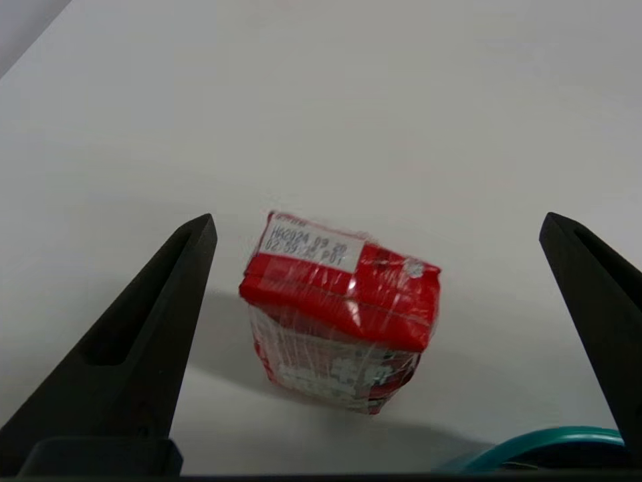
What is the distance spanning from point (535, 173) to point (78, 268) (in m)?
0.235

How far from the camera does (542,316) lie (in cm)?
18.8

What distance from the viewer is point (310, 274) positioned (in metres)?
0.104

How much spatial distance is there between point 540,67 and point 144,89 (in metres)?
0.243

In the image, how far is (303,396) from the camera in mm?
178

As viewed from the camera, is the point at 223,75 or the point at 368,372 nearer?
the point at 368,372

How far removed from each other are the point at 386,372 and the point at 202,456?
0.094 m

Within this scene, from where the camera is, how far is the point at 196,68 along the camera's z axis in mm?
272

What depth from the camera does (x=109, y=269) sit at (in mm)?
210

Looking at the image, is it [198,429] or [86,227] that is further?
[86,227]

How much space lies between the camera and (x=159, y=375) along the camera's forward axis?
0.085m

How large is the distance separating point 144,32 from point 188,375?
0.227m

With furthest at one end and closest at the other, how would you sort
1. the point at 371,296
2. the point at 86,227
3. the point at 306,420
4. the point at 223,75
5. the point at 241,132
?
the point at 223,75
the point at 241,132
the point at 86,227
the point at 306,420
the point at 371,296

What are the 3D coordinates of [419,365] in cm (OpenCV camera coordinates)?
(4.2, 5.3, 18.1)

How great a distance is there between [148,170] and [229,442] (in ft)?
0.476

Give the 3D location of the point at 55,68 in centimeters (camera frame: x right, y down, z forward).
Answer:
(-16.3, -10.6, 27.7)

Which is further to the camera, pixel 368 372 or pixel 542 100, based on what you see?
pixel 542 100

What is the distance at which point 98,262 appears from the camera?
212mm

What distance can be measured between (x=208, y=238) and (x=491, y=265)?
13.9 cm

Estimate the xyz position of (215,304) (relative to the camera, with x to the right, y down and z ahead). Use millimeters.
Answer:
(-48, 29, 199)

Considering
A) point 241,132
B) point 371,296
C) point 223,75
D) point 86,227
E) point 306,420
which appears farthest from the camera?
point 223,75

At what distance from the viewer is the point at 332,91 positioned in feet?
0.846

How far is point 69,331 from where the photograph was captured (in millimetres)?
197
